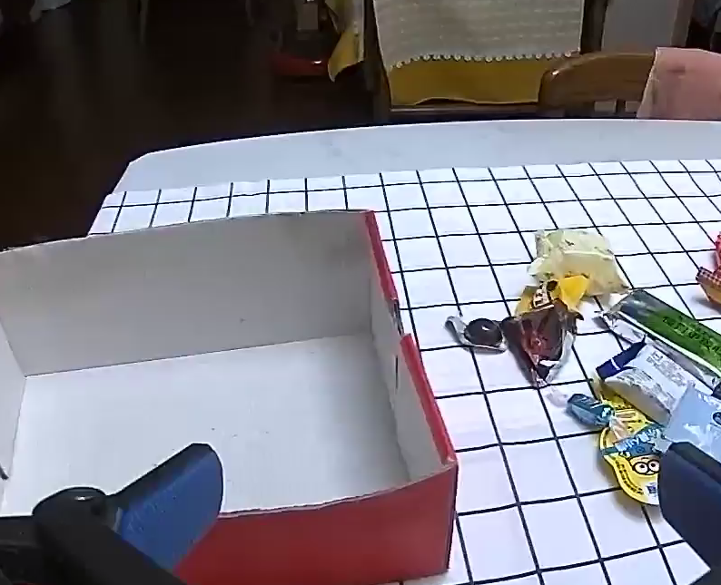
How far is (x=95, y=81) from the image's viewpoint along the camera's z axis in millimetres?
2905

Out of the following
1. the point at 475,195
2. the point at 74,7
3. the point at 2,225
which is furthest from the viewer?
the point at 74,7

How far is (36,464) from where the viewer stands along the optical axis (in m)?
0.415

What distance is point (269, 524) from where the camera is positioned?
0.937 feet

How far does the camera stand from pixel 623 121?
0.795 metres

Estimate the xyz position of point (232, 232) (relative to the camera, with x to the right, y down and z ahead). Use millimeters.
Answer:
(-84, -39, 441)

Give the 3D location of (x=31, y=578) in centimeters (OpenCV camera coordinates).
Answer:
(-5.1, 4.2, 8.7)

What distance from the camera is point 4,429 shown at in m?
0.414

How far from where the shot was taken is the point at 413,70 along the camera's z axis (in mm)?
2130

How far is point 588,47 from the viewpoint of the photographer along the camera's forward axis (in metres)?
2.141

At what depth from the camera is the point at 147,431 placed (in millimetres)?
439

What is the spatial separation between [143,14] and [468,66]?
208.2 centimetres

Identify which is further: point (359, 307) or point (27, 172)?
point (27, 172)

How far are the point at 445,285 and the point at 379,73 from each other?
1763 mm

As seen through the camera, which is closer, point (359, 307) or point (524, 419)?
point (524, 419)

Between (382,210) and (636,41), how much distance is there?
2022mm

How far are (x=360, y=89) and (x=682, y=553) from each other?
2.458 m
